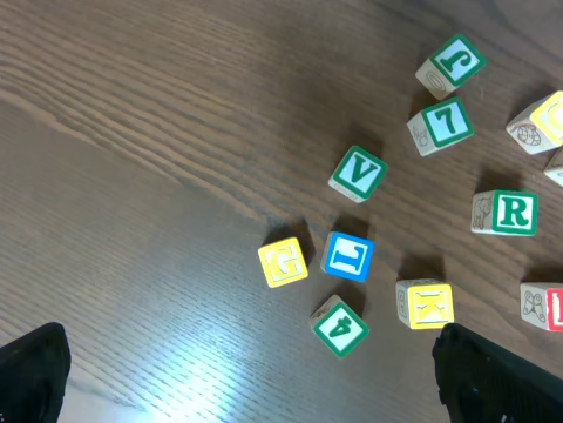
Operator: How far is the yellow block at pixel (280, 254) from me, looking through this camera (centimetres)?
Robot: 27.6 centimetres
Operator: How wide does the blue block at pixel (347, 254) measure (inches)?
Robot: 1.3 inches
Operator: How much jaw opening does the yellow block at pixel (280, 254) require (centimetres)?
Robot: 3.0 centimetres
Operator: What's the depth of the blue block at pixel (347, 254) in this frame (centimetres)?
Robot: 27.1 centimetres
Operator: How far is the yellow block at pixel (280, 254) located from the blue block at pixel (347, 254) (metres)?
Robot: 0.047 metres
